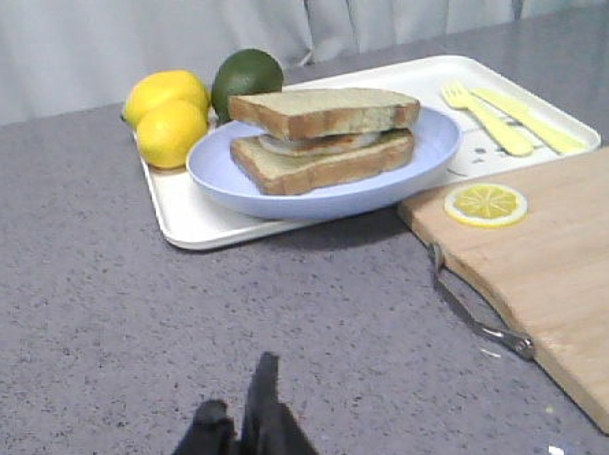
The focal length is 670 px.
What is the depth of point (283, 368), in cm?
40.8
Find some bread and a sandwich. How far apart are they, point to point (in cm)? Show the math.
Bread: at (278, 174), depth ≈ 52.5 cm
Sandwich: at (326, 137), depth ≈ 54.7 cm
Gap across the image ≈ 5.2 cm
Depth gap = 54.7 - 52.5 = 2.2 cm
Straight-line distance = √(gap across the image² + depth gap²) = √(5.2² + 2.2²) = 5.6 cm
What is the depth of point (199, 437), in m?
0.105
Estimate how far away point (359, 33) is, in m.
0.829
